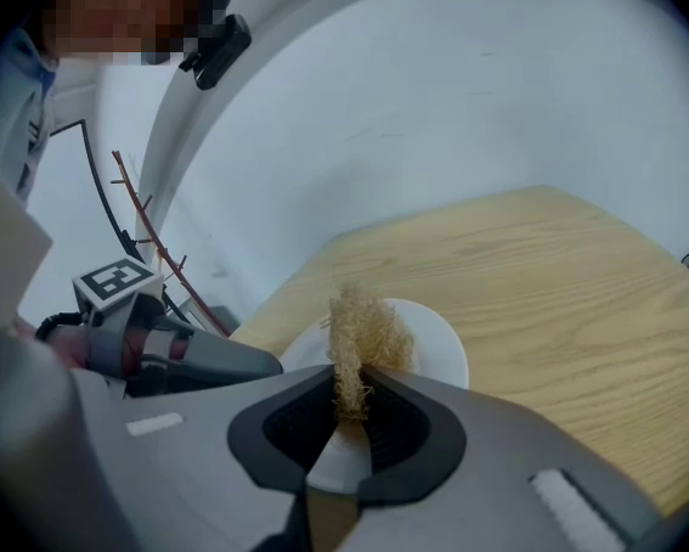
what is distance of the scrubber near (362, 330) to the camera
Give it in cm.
The camera is separated from the scrubber near (362, 330) by 11.1 cm.
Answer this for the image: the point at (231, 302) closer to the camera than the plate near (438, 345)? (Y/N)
N.
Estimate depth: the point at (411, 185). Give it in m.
Relative to the camera, the point at (411, 185) sits at a depth of 0.390 m.
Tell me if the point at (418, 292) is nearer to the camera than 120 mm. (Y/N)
N.
